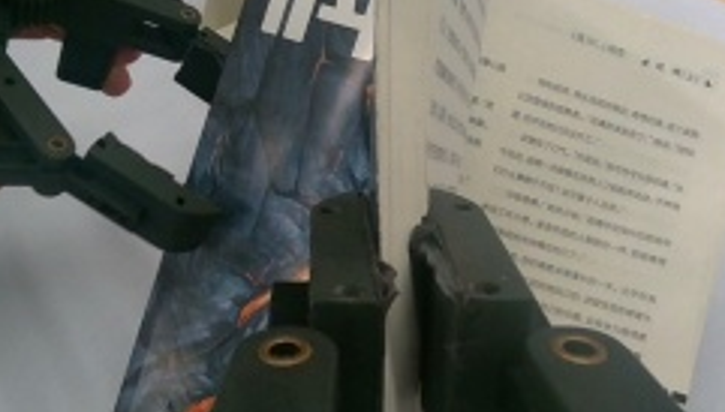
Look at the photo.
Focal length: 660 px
### is the spot at pixel (717, 326) nearer to camera compared to the spot at pixel (555, 338)
No

### is the spot at pixel (287, 115) nearer to camera compared to the spot at pixel (82, 380)
Yes

### is the spot at pixel (139, 28) nearer to camera compared to the spot at pixel (576, 392)
No

### Depth of the spot at pixel (49, 293) from the viewer? Tell me briefly.
It's about 31.9 cm away.

